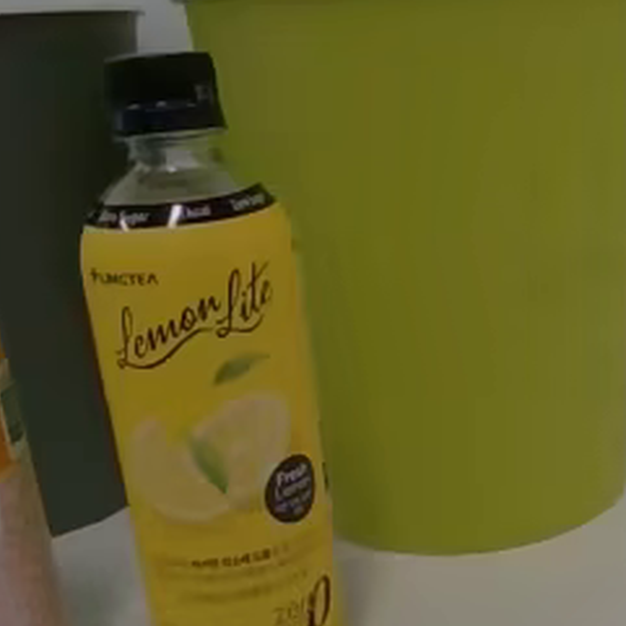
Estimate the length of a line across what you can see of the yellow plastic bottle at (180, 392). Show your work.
Real size ≈ 5.9 cm
Edge pixels: (109, 404), (309, 371)
Apparent size = √((309 - 109)² + (404 - 371)²) = 203 px
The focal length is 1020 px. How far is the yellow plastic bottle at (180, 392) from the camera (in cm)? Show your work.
Distance from the camera = focal length · real size / apparent size = 1020 · 5.9 / 203 = 29.6 cm
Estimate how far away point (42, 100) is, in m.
0.408
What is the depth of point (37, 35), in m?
0.396
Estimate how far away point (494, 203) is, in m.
0.367
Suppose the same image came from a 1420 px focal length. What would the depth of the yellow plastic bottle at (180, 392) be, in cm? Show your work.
Distance from the camera = focal length · real size / apparent size = 1420 · 5.9 / 203 = 41.3 cm
